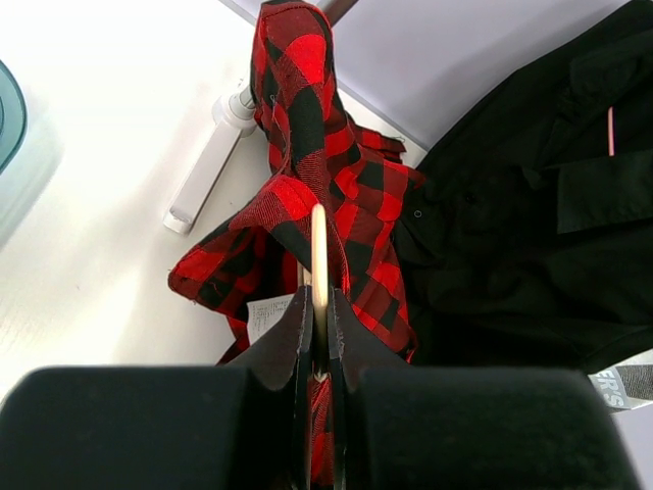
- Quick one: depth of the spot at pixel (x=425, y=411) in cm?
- About 3.6cm.
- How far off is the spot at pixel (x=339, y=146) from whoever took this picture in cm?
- About 41.2cm.
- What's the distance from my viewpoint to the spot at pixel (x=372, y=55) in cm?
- About 60.1cm.
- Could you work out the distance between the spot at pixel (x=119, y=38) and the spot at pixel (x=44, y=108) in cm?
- About 13.2cm.
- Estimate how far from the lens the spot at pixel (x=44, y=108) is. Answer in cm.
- About 41.5cm.
